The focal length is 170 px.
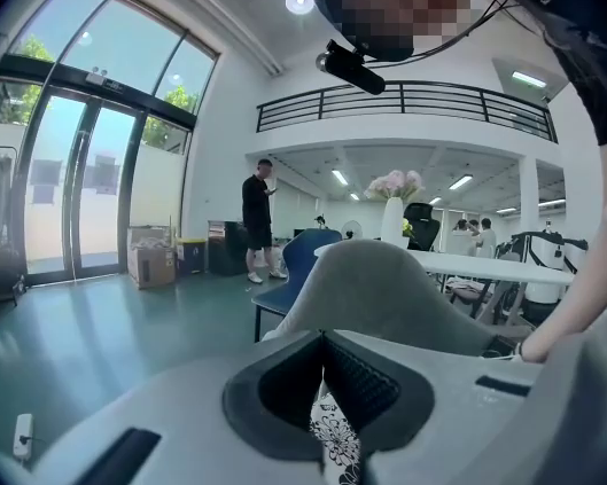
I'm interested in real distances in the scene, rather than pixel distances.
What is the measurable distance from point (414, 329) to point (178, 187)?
3.495 metres

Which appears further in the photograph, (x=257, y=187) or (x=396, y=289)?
(x=257, y=187)

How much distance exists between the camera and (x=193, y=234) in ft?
9.046

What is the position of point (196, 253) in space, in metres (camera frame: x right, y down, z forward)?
(-1.659, 0.169, 2.481)

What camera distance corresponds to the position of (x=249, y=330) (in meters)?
1.268

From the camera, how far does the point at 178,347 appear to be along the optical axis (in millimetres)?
923

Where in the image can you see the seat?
[333,444]

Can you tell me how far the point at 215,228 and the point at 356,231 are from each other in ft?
11.814

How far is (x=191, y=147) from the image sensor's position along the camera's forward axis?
257.7cm

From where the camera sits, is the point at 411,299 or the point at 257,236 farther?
the point at 257,236

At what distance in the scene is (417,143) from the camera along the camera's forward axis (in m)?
2.190

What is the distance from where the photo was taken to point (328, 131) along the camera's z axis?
265.3 cm

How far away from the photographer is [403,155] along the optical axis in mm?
3016

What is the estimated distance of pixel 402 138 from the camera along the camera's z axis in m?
2.167

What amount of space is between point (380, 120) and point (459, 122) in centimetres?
127.2

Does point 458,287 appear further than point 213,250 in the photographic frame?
No

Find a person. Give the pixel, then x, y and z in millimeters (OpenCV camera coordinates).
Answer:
(257, 214), at (-618, -371, 2289)

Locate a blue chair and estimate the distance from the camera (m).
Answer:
[300,260], 1.181 m

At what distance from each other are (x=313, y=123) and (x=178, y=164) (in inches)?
96.51

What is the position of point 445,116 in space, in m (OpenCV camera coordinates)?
(2.137, -1.987, 1.813)
